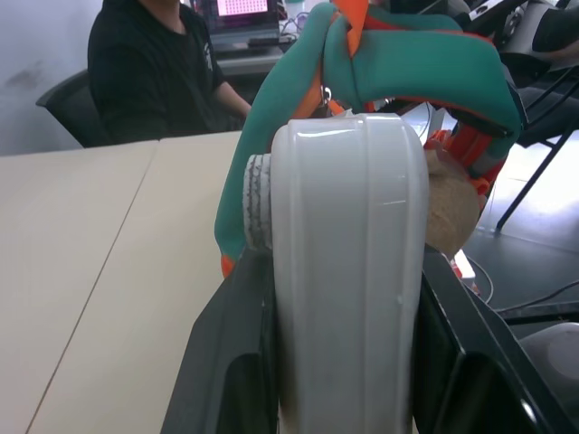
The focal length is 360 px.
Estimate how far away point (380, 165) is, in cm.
6.1
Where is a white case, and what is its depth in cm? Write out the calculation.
Position in the image: (350, 175)
Edge pixels: (275, 274), (420, 274)
Span in pixels = 420 - 275 = 145 px
Real span: about 2.5 cm
Depth = focal length * real span / span in pixels = 360 * 2.5 / 145 = 6.2 cm
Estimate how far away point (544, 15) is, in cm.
27.5
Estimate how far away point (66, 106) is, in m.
0.86
